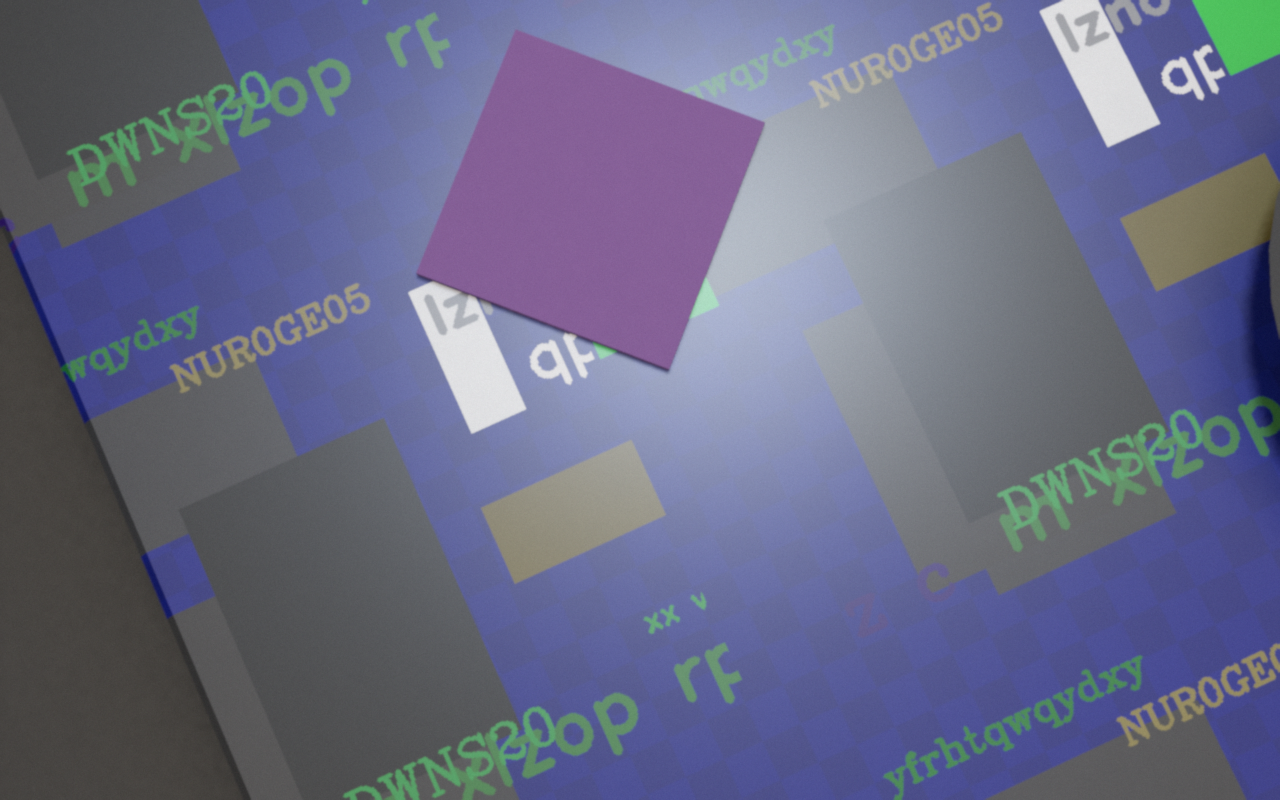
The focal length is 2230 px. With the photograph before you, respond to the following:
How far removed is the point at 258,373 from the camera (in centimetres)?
53.0

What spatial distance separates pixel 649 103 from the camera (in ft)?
1.762

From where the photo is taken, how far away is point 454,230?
53.2 cm

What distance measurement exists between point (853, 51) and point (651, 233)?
0.067 metres

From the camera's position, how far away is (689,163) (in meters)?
0.535

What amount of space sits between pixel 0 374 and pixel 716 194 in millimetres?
706

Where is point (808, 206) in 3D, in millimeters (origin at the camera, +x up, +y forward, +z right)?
(46, 536, 40)

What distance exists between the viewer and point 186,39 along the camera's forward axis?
1.779 feet

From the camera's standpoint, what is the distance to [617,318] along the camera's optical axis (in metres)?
0.529

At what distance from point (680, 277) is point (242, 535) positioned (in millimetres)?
120

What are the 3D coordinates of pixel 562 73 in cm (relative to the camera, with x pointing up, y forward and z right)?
(7.9, 53.8, -1.9)

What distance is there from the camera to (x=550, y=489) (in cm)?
52.6

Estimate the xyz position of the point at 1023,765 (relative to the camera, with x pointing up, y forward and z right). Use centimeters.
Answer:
(-8.4, 51.6, 8.9)

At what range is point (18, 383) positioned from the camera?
3.880ft

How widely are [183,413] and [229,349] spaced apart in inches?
0.73

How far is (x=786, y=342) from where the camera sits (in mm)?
531

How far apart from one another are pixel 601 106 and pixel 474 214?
4.0 centimetres

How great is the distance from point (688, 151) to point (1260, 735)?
0.628ft
